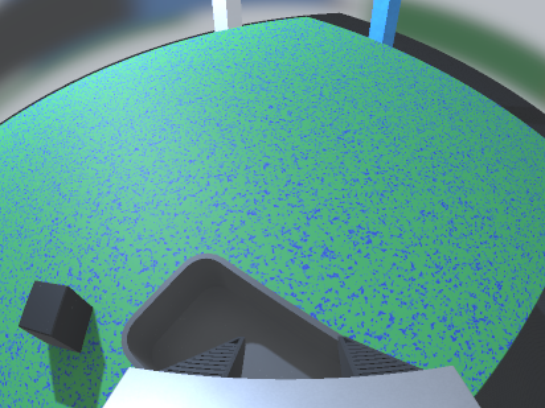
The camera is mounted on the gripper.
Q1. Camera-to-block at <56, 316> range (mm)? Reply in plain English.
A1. It's 231 mm away.

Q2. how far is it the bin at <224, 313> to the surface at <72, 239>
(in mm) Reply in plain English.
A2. roughly 259 mm

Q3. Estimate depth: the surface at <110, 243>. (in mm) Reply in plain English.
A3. About 359 mm.

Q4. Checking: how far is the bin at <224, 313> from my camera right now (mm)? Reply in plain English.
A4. Looks like 290 mm.

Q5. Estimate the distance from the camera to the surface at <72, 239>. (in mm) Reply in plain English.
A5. 366 mm, roughly.

